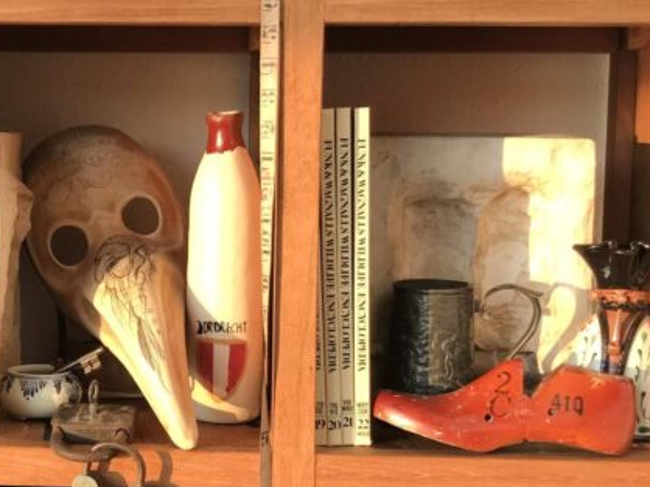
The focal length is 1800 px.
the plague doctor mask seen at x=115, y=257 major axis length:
0.31 m.
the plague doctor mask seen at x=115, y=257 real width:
0.14 m.
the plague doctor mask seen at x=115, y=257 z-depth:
1.61 m.
